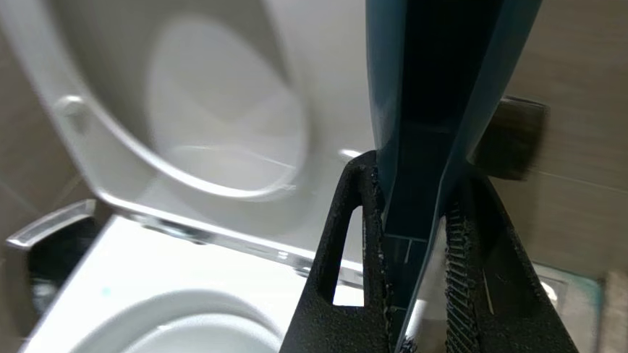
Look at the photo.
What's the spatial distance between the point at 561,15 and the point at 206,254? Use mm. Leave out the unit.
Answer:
500
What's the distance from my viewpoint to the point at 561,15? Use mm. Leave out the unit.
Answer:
513
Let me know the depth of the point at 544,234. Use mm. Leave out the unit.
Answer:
798
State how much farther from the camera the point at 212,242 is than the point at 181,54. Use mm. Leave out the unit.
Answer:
163
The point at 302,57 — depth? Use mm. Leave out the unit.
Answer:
300
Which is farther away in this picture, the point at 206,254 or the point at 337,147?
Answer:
point at 206,254
